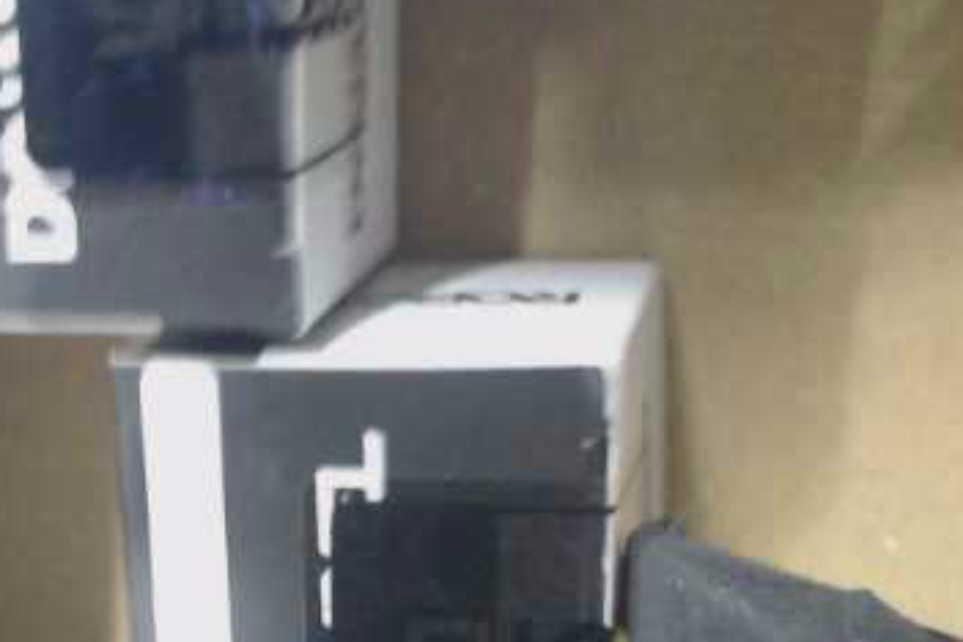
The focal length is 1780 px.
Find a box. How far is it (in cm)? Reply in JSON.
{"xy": [385, 511], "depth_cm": 16.6}
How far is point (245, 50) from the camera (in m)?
0.16
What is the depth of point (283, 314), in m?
0.17
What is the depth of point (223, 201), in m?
0.17
